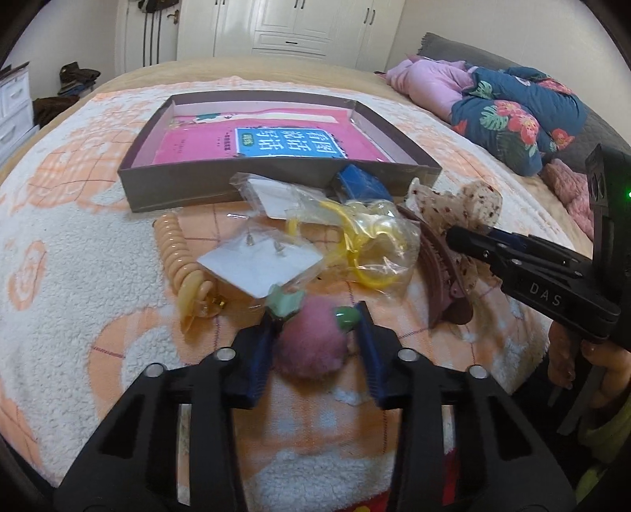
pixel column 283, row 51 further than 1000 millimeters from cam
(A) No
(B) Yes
B
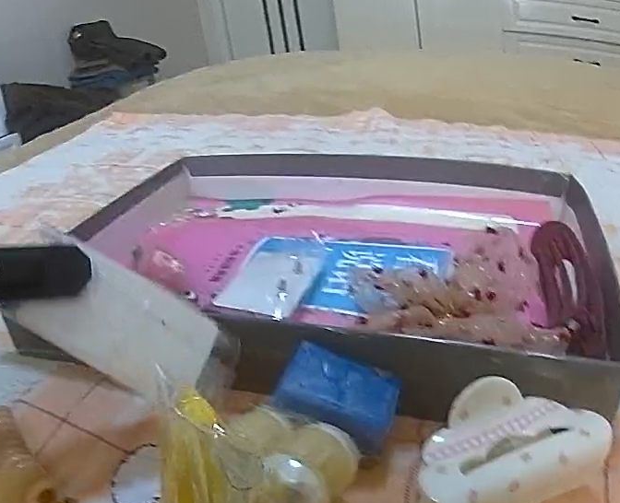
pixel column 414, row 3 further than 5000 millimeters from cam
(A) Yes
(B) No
B
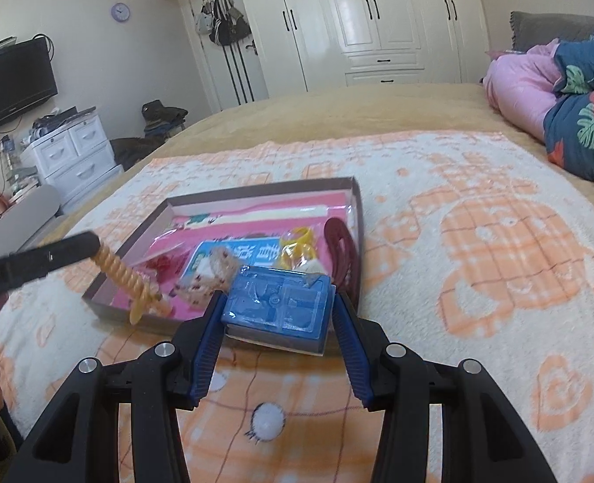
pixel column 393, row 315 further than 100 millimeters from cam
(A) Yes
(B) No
A
